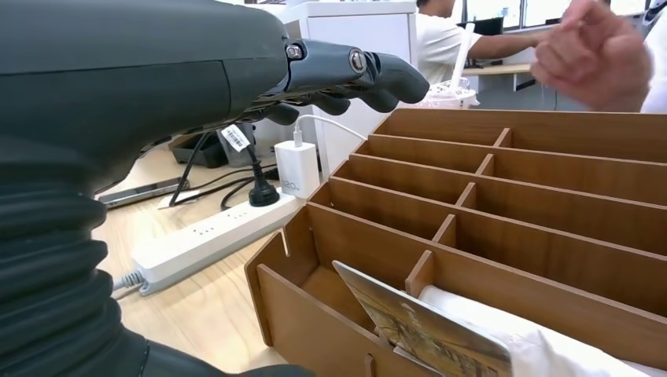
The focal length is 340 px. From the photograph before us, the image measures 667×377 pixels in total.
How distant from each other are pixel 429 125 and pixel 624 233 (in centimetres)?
13.0

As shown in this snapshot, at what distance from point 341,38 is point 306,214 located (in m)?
0.265

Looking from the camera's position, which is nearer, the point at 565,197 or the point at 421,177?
the point at 565,197

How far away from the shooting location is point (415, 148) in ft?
0.744

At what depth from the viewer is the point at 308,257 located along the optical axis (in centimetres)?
23.5

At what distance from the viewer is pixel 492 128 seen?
210mm

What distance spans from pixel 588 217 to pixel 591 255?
23 millimetres

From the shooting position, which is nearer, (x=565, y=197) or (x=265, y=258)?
(x=565, y=197)

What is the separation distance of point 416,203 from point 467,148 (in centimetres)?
4.9

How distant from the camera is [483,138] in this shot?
8.48 inches

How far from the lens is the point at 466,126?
0.724ft

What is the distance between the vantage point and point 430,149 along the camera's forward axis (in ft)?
0.717

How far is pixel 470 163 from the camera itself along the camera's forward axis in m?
0.202

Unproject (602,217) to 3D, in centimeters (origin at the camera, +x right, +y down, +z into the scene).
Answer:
(11.5, 1.1, 14.4)

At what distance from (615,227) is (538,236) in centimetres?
3.2

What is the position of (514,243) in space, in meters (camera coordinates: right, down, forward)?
(0.081, 0.023, 0.152)

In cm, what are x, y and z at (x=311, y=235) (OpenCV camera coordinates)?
(-1.6, 3.0, 23.3)

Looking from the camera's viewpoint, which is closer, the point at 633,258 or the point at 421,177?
the point at 633,258

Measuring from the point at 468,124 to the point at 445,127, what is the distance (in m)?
0.016

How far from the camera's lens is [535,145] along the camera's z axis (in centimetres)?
19.6

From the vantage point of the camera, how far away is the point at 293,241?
0.730 ft
